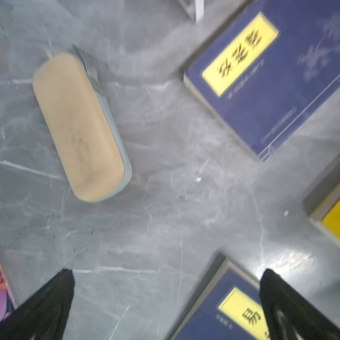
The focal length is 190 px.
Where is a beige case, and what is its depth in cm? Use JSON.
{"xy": [80, 126], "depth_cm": 21.9}
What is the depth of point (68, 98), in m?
0.23
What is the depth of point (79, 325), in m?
0.25
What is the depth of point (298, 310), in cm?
6.8
